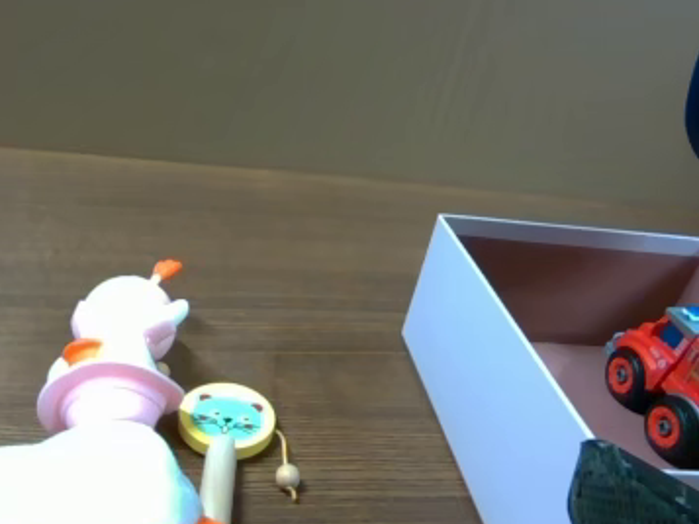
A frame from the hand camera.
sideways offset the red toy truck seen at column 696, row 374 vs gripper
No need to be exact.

Right: 0.23 meters.

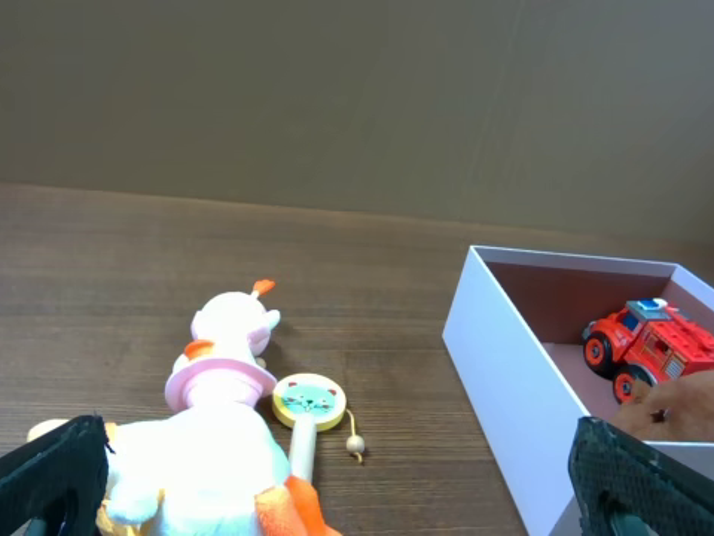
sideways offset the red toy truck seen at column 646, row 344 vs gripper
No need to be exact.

Right: 0.23 meters.

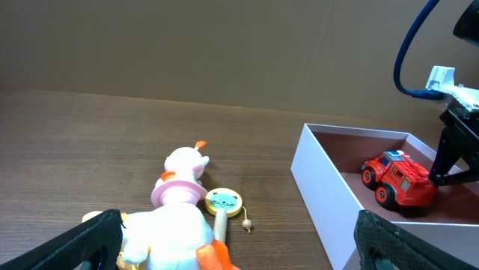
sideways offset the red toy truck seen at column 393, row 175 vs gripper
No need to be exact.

Right: 0.23 meters.

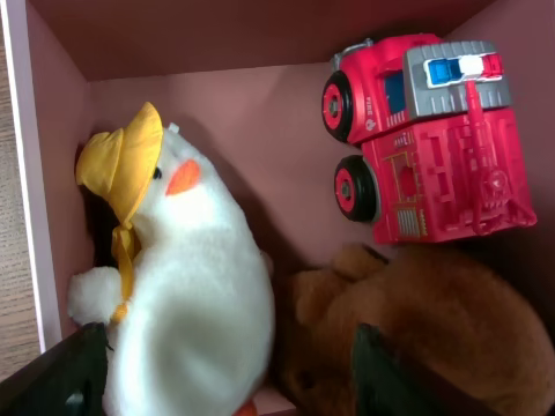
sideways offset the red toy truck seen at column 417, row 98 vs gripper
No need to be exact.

Right: 0.07 meters.

